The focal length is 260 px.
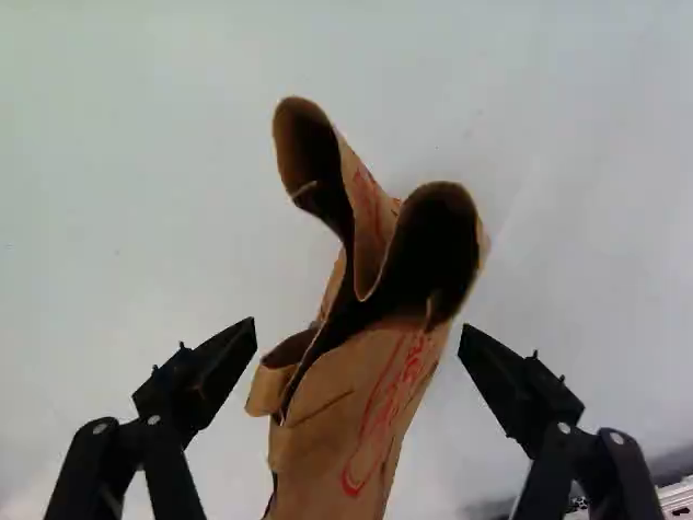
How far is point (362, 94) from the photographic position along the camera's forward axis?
1.273ft

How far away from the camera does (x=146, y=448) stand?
0.306 feet

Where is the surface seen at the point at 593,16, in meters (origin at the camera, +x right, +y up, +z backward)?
(0.308, 0.304, -0.305)

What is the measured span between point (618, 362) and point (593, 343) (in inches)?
1.91

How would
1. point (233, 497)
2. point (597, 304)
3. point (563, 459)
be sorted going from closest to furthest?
point (563, 459) → point (597, 304) → point (233, 497)

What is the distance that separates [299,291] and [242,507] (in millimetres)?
602

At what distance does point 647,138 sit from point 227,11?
0.622m

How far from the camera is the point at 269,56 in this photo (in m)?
0.411

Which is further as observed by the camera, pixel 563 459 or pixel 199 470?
pixel 199 470

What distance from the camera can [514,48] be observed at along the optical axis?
1.094 ft

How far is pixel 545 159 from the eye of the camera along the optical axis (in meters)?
0.346

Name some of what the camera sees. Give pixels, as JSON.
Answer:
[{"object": "grocery bag", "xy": [347, 418]}]

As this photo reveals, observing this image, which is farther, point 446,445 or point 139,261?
point 139,261

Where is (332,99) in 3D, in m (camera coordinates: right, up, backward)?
(-0.022, 0.240, -0.400)

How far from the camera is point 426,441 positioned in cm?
45.9

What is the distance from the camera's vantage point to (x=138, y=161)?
0.501 meters

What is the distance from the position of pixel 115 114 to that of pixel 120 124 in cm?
2.1

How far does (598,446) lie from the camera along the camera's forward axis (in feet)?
0.300
